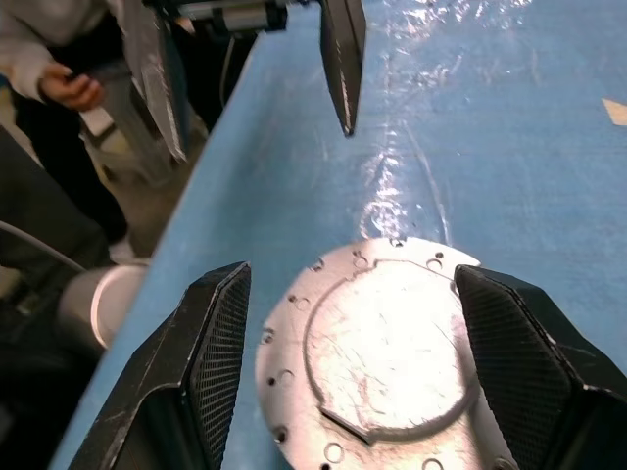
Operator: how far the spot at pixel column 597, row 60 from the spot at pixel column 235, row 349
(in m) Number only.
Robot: 0.34
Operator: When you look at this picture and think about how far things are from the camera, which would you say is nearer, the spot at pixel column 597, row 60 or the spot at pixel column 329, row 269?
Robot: spot at pixel column 329, row 269
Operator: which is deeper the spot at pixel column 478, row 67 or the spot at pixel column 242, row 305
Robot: spot at pixel column 478, row 67
